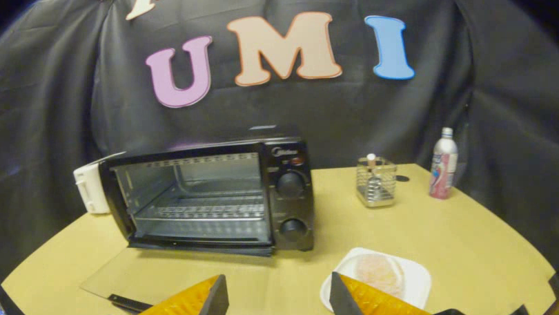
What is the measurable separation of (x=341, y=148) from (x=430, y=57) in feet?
1.83

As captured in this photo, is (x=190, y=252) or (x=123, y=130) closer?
(x=190, y=252)

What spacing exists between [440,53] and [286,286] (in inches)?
38.37

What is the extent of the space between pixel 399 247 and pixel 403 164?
20.87 inches

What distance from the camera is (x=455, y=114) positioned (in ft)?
2.27

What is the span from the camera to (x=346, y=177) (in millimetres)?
674

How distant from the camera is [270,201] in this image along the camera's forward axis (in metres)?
0.29

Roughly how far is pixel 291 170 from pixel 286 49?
23.71 inches

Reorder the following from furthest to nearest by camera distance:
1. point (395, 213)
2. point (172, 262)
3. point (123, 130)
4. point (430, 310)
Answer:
point (123, 130)
point (395, 213)
point (172, 262)
point (430, 310)

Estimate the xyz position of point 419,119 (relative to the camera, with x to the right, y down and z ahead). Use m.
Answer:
(0.500, -0.179, 0.700)

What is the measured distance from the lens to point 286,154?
0.27 meters

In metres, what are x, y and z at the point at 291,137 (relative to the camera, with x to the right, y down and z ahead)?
(0.015, -0.028, 0.279)

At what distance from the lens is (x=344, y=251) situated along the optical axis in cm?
32.3

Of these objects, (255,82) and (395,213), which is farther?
(255,82)

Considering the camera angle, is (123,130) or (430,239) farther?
(123,130)

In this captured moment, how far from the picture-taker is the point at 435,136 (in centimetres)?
72.1

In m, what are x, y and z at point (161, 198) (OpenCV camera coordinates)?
(-0.257, 0.094, 0.437)

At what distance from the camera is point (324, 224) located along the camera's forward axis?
0.41 meters

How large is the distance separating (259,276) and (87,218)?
1.993 feet

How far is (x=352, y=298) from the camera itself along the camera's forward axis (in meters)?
0.09

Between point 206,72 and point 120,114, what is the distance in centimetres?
44.1

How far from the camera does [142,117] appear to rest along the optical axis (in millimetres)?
794

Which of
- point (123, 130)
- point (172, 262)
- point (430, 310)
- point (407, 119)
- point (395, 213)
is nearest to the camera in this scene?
point (430, 310)
